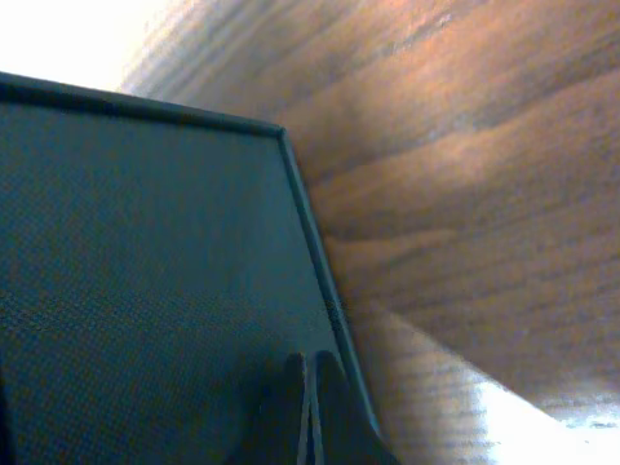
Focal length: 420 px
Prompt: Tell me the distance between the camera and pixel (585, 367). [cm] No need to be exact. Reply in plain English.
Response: The range from the camera to pixel (585, 367) is 9 centimetres.

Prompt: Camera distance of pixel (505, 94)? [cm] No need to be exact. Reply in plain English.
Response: From the viewpoint of this photo, pixel (505, 94) is 9 centimetres away.

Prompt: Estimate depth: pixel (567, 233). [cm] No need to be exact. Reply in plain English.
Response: The distance from the camera to pixel (567, 233) is 9 centimetres.

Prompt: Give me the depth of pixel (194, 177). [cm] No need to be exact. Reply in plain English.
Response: In this image, the depth of pixel (194, 177) is roughly 10 centimetres.

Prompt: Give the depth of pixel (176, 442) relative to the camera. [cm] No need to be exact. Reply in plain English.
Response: The z-distance from the camera to pixel (176, 442) is 7 centimetres.

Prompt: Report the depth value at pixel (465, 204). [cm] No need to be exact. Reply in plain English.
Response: The camera's distance to pixel (465, 204) comes out to 10 centimetres.

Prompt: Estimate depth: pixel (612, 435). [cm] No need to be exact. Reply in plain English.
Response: The range from the camera to pixel (612, 435) is 8 centimetres.

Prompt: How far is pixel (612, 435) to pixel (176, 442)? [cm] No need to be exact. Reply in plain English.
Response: The 3D distance between pixel (612, 435) and pixel (176, 442) comes to 9 centimetres.

